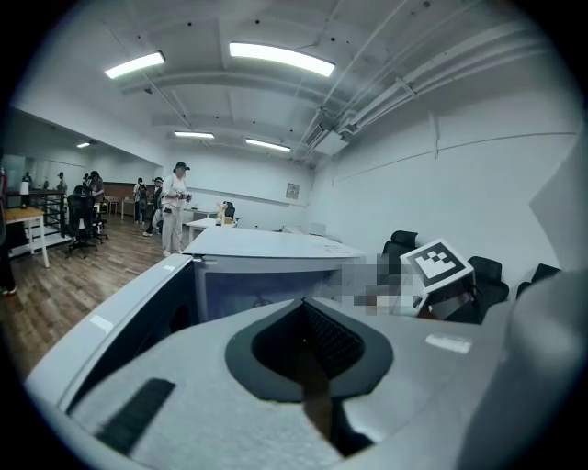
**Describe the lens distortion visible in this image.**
Strong fisheye curvature with dark corners

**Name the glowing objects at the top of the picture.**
Ceiling lights

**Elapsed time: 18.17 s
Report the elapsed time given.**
18.17 s

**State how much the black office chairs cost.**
Can't tell from the photo.

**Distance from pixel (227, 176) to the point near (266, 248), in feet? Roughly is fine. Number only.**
17

